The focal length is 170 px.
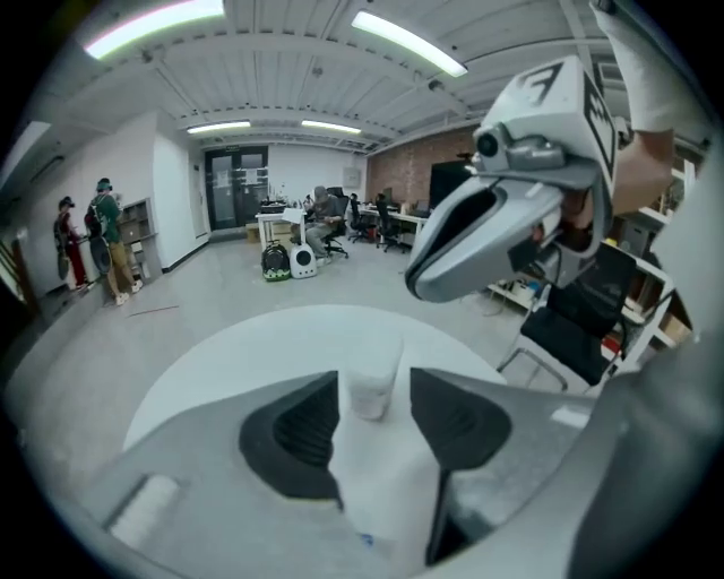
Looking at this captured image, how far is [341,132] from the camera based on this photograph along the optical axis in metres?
3.255

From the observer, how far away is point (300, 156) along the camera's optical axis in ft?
12.491

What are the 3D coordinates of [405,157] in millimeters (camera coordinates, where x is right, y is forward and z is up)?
(847, 3335, 3017)

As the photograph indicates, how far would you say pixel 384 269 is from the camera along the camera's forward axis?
2.438 metres

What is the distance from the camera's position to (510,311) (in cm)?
160.3

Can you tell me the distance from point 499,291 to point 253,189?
5.758 metres

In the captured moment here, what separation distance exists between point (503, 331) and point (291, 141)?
5.563m

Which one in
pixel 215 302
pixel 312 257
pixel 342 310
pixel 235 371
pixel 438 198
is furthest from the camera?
pixel 438 198

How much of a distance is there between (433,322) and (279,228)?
376.3 centimetres

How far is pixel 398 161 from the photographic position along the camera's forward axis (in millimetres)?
3530

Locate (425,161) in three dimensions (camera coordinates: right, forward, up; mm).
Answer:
(1151, 2888, 2571)

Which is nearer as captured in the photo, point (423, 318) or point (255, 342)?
point (255, 342)

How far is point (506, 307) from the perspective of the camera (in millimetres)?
1682

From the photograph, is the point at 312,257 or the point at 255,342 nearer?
the point at 255,342

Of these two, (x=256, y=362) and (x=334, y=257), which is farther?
(x=334, y=257)

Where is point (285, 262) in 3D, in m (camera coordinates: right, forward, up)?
(-0.968, 1.870, 0.299)

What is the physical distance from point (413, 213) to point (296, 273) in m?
2.374

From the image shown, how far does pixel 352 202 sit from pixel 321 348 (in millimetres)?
3916

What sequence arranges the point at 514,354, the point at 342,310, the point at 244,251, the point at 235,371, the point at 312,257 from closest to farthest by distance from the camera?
the point at 235,371 → the point at 342,310 → the point at 514,354 → the point at 312,257 → the point at 244,251

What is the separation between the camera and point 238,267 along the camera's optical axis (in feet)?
7.257

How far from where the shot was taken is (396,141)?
335.9 centimetres

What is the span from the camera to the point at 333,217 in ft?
7.463

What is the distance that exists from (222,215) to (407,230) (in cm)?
494.2
